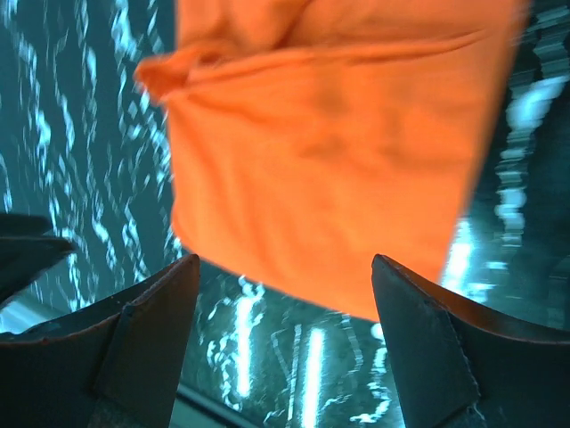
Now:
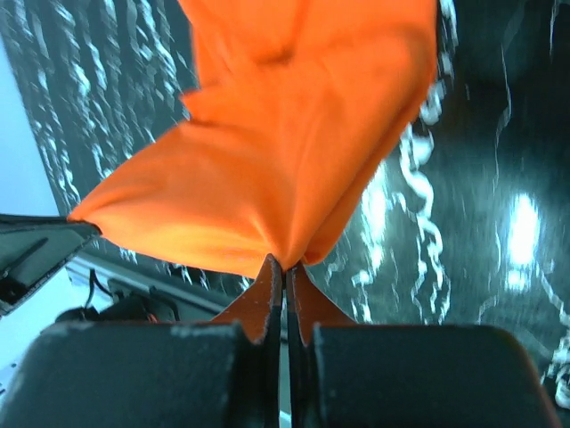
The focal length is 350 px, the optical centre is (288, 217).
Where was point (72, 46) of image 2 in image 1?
[32, 88]
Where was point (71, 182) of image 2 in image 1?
hidden
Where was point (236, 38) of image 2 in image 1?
[259, 167]
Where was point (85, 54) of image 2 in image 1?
[50, 103]
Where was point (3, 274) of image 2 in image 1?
out of view
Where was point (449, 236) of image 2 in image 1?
hidden
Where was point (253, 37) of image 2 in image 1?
[281, 173]
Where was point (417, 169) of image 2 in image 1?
hidden
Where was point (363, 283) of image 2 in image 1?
[363, 423]
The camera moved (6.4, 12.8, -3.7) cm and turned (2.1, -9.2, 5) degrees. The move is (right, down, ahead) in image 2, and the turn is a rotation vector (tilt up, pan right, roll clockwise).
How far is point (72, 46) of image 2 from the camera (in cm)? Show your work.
In image 1: (32, 88)
Lens distortion: small
Without the rotation = (32, 88) rotated by (-2.1, 9.2, -5) degrees = (104, 132)
Parallax in y = 132 − 46 = 86 px
Pixels from centre = 132 − 217 = -85 px
Depth = (focal length × move down − pixels from centre × move ahead) ÷ parallax = (350 × 12.8 − (-85) × (-3.7)) ÷ 86 = (4480 − 314.5) ÷ 86 = 4165.5 ÷ 86 = 48.4 cm
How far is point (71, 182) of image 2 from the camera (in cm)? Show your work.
In image 1: hidden, so can't triangulate
Depth ≈ 62.4 cm
